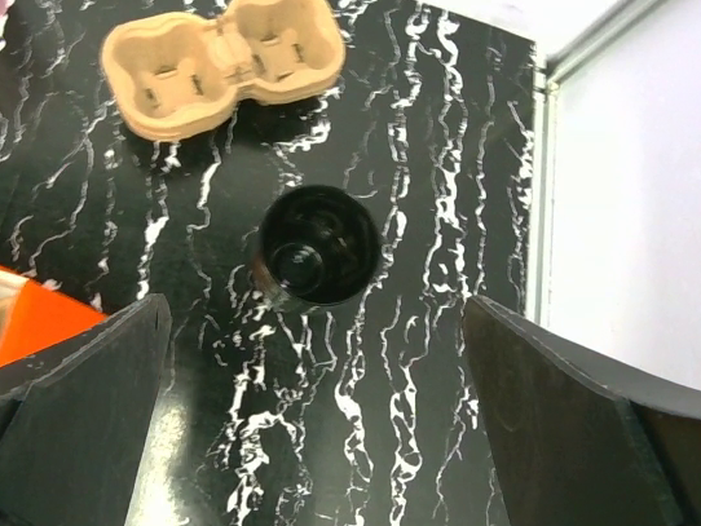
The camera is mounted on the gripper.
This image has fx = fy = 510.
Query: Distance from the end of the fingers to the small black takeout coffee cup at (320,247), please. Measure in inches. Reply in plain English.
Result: The gap is 11.3 in.
